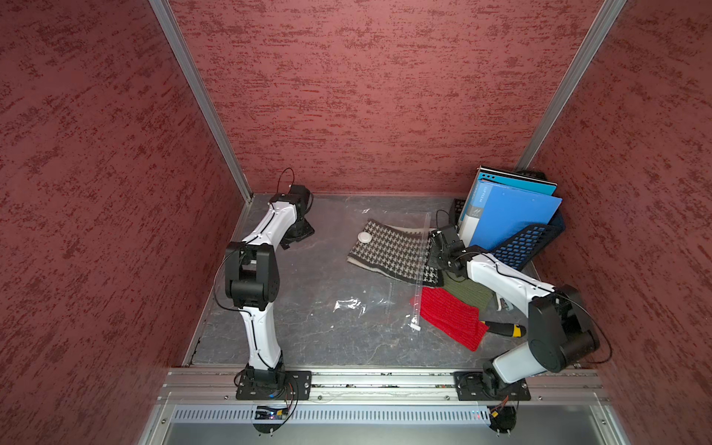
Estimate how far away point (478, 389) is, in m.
0.748
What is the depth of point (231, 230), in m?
1.152
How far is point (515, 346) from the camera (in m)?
0.828
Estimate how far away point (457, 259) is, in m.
0.656
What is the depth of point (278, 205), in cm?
68.0
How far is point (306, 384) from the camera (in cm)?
75.2
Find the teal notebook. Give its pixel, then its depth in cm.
(498, 175), 87.9 cm
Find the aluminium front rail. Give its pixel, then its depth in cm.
(330, 387), 76.3 cm
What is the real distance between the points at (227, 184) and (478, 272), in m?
1.003
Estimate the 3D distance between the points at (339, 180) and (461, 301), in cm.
69.7
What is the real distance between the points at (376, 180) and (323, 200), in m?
0.255
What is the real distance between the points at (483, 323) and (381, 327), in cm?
32.6
